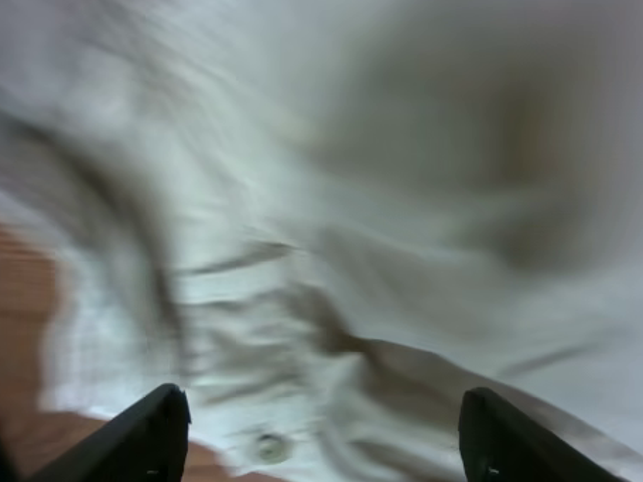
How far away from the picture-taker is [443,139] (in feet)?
0.60

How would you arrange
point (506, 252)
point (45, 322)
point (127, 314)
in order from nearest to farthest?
point (506, 252), point (127, 314), point (45, 322)

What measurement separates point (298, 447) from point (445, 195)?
0.532 ft

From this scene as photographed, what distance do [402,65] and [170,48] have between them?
105 millimetres

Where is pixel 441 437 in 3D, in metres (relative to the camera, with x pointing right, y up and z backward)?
(0.059, -0.097, -0.225)

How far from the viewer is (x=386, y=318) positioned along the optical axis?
214mm

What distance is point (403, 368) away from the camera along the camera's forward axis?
21.9 cm

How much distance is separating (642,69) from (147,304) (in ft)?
0.82

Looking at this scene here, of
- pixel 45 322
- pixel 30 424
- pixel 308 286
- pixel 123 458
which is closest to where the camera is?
pixel 123 458

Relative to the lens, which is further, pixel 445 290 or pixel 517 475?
pixel 445 290

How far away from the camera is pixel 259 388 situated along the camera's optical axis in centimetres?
24.9

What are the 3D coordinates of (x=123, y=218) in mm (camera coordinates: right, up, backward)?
(-106, 12, -245)

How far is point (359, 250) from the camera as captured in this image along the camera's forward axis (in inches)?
8.18

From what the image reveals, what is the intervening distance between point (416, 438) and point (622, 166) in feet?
0.51

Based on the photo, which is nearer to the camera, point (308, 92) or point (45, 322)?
point (308, 92)

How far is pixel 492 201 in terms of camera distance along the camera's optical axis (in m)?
0.18

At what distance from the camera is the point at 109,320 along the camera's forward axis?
27.2 centimetres

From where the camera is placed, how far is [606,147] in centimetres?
16.5

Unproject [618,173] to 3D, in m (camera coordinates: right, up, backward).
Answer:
(0.109, 0.025, -0.166)

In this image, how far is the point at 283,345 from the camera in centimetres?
23.6

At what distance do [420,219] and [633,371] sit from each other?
0.351 ft

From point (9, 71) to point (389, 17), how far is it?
0.658 feet

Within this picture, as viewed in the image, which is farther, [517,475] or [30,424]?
[30,424]
